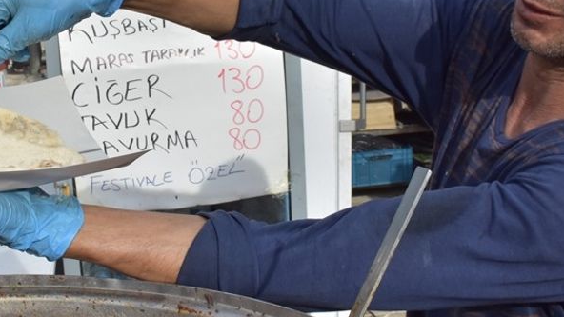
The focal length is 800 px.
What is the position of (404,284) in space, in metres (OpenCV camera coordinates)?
(0.22, 0.23, 1.52)

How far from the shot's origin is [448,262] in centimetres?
153

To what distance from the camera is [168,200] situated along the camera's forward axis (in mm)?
3491

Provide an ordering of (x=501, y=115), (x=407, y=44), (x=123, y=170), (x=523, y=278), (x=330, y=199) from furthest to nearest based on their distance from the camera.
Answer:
(x=330, y=199)
(x=123, y=170)
(x=407, y=44)
(x=501, y=115)
(x=523, y=278)

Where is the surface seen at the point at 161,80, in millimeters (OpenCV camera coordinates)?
(-525, -339, 3447)

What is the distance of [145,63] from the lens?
3412 millimetres

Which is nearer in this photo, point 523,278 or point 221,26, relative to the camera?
point 523,278

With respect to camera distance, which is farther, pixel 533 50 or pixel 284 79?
pixel 284 79

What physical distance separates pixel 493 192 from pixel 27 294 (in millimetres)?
933

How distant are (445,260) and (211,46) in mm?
2160

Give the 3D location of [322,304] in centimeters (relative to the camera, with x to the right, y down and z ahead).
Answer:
(7, 28, 159)

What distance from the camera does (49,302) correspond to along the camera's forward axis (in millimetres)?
1592

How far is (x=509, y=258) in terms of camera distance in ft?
5.04

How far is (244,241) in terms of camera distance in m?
1.60

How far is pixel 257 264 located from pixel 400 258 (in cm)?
27

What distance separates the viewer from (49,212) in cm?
162

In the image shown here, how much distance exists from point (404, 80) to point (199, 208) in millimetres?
1809

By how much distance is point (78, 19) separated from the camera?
82.2 inches

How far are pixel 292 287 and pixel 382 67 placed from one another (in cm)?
87

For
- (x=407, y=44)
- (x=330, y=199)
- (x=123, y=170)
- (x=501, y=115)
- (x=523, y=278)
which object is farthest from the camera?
(x=330, y=199)

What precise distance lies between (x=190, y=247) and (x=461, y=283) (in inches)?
20.1

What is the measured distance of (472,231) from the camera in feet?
5.01

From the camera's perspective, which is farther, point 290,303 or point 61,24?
point 61,24
